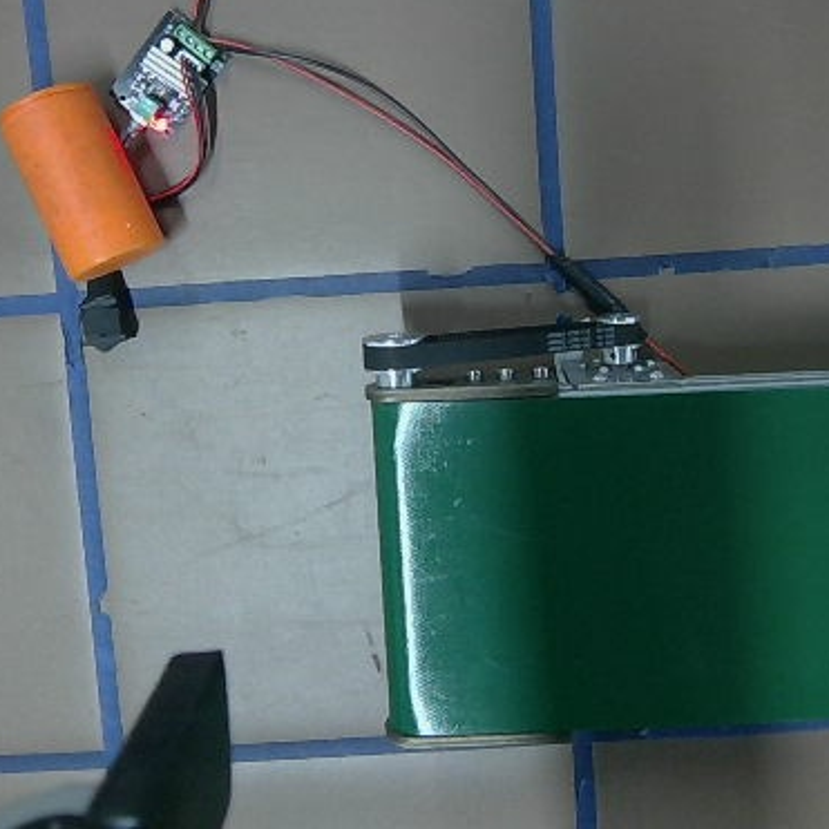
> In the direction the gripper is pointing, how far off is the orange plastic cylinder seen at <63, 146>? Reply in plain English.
The fingertips would draw even with the orange plastic cylinder seen at <63, 146> after a forward move of 31.1 centimetres.
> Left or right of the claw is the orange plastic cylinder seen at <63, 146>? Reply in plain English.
To center on the orange plastic cylinder seen at <63, 146>, the arm must translate left.
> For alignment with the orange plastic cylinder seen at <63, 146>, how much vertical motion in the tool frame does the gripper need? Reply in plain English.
In the wrist view, the vertical jog that puts the tool tip in line with the orange plastic cylinder seen at <63, 146> is 9.0 centimetres up.
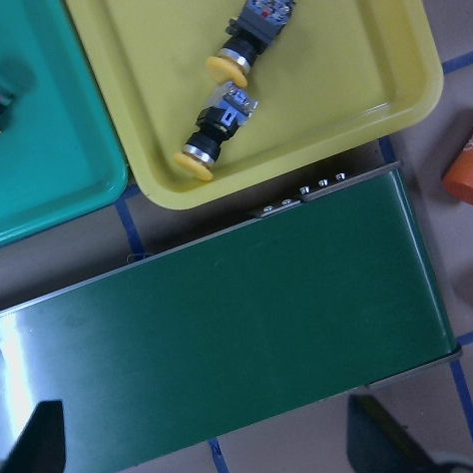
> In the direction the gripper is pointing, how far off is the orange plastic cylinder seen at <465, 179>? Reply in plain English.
The fingertips would draw even with the orange plastic cylinder seen at <465, 179> after a forward move of 23.0 centimetres.
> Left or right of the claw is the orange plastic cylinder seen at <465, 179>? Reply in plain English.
To center on the orange plastic cylinder seen at <465, 179>, the arm must translate right.
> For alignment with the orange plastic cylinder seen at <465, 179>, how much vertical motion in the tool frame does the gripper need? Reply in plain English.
In the wrist view, the vertical jog that puts the tool tip in line with the orange plastic cylinder seen at <465, 179> is 8.2 centimetres up.
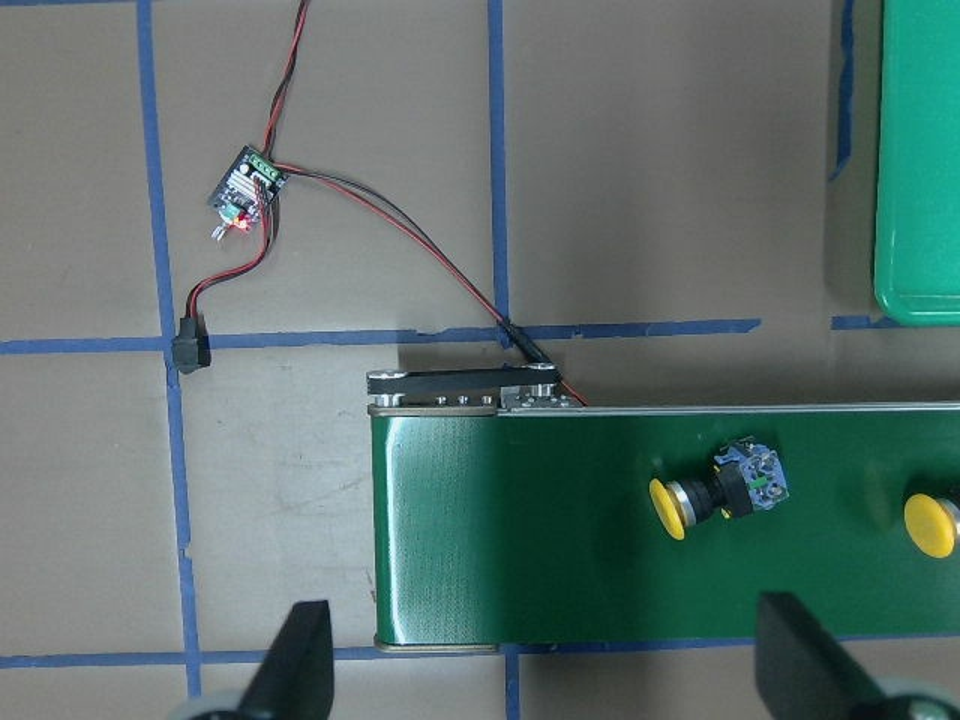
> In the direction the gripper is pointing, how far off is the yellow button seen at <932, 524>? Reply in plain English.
The fingertips would draw even with the yellow button seen at <932, 524> after a forward move of 26.4 centimetres.
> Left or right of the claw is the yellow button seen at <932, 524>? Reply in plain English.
To center on the yellow button seen at <932, 524>, the arm must translate right.
